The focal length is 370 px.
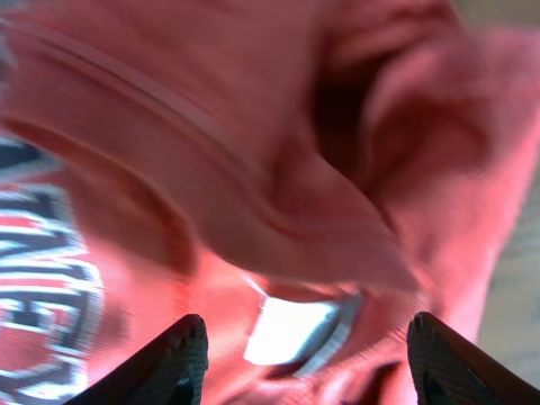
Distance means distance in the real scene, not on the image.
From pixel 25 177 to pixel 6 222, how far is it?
0.01 m

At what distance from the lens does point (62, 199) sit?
0.11m

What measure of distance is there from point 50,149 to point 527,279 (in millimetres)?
237

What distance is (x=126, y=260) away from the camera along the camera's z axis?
116 mm

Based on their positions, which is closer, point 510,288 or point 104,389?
point 104,389

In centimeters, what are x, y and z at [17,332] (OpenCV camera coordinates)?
(-8.0, 4.2, 12.5)

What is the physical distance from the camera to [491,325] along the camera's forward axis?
20.5 cm

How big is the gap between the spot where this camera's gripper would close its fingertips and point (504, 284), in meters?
0.16

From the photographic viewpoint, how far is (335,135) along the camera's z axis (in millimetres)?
149

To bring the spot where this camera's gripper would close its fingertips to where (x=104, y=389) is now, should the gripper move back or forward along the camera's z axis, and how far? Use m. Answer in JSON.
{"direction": "back", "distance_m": 0.034}

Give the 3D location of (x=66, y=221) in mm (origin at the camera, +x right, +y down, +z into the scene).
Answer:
(-56, 5, 108)

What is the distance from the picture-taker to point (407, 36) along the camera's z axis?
0.14m

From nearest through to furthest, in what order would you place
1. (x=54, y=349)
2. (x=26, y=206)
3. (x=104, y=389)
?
(x=104, y=389) → (x=26, y=206) → (x=54, y=349)

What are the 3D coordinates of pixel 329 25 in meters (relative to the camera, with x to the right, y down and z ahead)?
(0.022, -0.067, 0.136)

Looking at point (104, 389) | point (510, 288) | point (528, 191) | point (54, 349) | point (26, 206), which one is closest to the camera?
point (104, 389)

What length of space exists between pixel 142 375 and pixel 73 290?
0.07 m

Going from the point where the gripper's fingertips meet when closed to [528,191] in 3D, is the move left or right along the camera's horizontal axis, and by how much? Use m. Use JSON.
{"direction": "right", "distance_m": 0.127}

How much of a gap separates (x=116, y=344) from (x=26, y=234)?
4.5 centimetres

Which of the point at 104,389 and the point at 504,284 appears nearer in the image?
the point at 104,389

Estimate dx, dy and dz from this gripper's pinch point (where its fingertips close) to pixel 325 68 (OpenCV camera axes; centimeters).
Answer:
(1.3, -8.6, 4.6)

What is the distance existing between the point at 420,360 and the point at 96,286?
3.87 inches

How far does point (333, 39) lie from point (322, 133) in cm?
3.6

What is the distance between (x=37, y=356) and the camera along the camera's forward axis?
126 mm

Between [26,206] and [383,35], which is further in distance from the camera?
[383,35]

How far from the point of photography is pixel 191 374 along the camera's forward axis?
91 millimetres

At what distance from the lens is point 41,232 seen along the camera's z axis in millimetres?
109

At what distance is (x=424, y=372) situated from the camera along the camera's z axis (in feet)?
0.27
